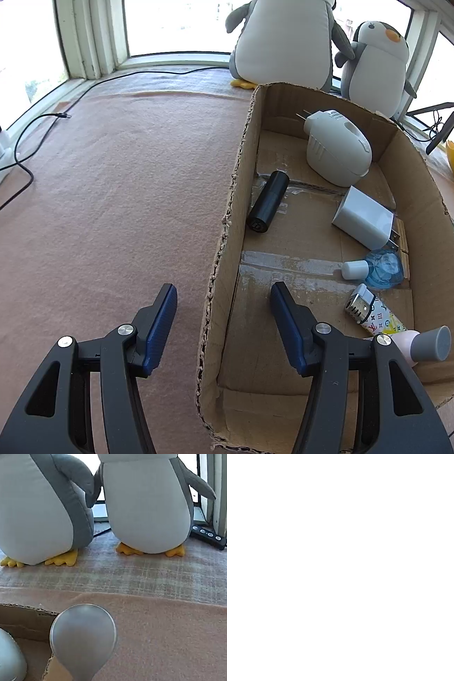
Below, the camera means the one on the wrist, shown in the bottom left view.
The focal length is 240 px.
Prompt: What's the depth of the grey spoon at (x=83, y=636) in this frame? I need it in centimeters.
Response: 12.7 cm

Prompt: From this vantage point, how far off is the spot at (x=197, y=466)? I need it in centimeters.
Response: 36.5 cm

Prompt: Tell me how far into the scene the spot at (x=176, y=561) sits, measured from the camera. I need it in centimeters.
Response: 35.1 cm

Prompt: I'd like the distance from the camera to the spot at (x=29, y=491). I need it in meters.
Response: 0.319 m

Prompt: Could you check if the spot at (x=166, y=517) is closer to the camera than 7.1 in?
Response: no

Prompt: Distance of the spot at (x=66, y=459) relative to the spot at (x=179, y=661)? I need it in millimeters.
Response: 297 mm

